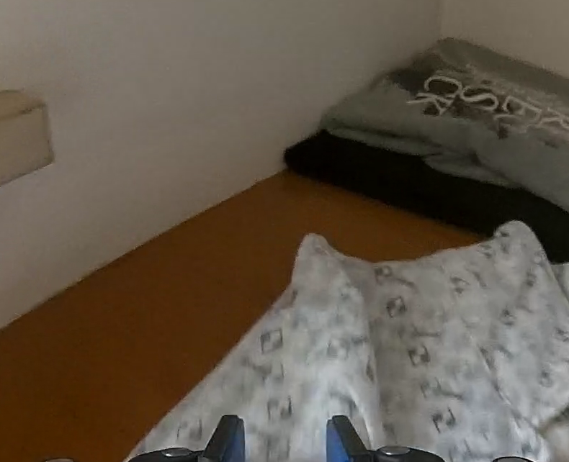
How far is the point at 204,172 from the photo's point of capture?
348 millimetres

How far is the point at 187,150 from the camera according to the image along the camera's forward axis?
1.070 ft

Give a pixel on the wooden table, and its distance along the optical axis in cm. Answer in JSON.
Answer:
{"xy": [57, 352], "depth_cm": 23.4}

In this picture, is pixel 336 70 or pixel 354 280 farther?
pixel 336 70

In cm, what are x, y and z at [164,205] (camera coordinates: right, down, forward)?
(-7.3, -1.6, 32.5)

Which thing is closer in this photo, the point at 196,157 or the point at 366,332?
the point at 366,332

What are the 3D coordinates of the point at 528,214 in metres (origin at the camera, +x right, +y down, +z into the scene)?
(0.173, -0.015, 0.358)

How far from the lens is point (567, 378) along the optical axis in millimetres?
209

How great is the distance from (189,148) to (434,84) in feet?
0.874

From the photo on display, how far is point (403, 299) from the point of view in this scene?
0.859 feet

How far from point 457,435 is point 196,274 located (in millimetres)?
164

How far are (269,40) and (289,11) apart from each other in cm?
3.1

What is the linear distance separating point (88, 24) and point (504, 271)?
240 millimetres

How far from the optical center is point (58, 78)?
0.759 feet

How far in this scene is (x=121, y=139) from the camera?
0.914 ft

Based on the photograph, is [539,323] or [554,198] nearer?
[539,323]

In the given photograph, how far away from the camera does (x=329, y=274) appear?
0.256 metres

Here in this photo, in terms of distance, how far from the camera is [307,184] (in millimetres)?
403
